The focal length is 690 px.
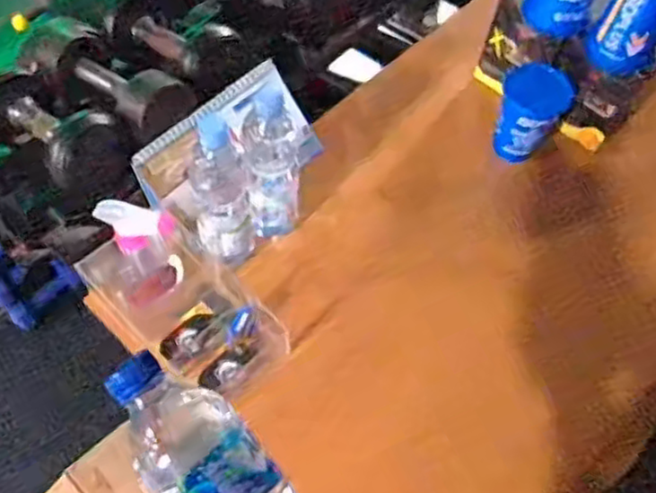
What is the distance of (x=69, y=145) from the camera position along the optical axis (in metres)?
0.83

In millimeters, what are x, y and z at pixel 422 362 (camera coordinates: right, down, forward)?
(126, 156, 933)

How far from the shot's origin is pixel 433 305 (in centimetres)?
93.7

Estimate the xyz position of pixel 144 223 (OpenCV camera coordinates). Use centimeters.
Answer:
(-19.4, -2.5, 71.8)

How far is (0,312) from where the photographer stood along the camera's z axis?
167.9 centimetres

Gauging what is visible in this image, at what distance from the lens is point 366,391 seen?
0.93 meters

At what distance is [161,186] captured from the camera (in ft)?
2.88

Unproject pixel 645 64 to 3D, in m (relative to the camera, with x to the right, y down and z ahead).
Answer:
(0.392, -0.225, 0.886)

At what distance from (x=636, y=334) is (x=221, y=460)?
73.7 centimetres

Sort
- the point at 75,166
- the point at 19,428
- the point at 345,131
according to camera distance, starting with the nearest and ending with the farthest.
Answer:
the point at 75,166 → the point at 345,131 → the point at 19,428

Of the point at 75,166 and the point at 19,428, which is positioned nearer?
the point at 75,166

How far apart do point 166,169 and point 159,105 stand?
0.270 ft

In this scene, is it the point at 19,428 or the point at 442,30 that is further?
the point at 19,428

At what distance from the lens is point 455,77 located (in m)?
1.12

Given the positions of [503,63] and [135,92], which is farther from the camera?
[503,63]

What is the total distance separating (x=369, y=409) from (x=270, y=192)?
321 mm

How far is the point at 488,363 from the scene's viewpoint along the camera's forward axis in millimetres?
922

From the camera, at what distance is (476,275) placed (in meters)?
0.93

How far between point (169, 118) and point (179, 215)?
126mm

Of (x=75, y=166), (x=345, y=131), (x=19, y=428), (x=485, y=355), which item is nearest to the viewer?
(x=75, y=166)

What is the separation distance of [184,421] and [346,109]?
2.479ft

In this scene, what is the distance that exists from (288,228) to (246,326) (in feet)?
0.55

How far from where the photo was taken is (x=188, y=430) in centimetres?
38.5
